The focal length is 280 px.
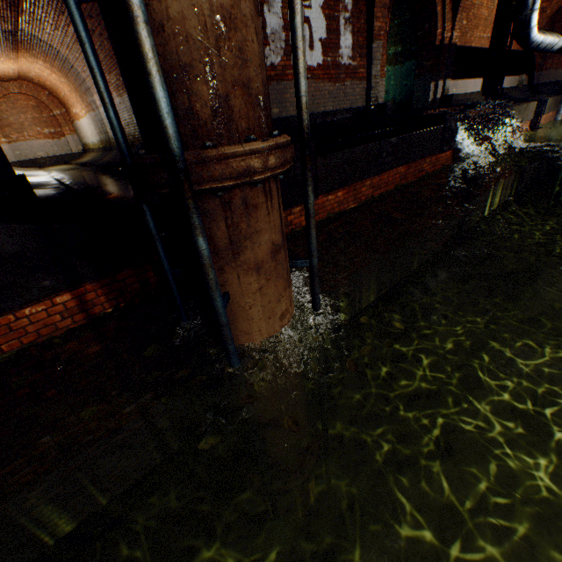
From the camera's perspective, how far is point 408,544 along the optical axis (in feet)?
14.4

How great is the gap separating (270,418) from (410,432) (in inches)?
157

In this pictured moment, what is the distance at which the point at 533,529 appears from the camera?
4289 mm

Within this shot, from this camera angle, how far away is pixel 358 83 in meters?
8.28

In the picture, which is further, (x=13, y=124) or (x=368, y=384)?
(x=13, y=124)

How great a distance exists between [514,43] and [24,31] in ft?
72.8

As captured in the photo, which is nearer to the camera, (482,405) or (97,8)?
(482,405)

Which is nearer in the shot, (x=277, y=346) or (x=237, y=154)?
(x=237, y=154)

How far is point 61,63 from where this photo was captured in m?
12.4

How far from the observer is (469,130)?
980cm

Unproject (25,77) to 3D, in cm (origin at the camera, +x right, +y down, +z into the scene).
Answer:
(-1494, -1190, 1645)

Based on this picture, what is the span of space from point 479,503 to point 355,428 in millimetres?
2193

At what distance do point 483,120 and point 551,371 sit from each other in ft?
26.5

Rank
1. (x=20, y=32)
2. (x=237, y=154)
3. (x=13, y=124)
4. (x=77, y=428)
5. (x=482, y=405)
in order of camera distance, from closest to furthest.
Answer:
(x=237, y=154)
(x=77, y=428)
(x=482, y=405)
(x=20, y=32)
(x=13, y=124)

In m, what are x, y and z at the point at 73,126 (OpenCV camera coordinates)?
(-14.31, -10.68, 19.36)

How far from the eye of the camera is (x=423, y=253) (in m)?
9.63

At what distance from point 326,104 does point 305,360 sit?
22.4ft

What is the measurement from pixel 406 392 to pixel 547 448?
2.55 m

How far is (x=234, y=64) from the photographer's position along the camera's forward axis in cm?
174

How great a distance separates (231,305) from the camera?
8.19 feet

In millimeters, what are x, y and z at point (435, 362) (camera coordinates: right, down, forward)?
(3900, 2044, 7070)

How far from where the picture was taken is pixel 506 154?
480 inches

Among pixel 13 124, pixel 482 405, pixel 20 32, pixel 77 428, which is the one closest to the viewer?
pixel 77 428
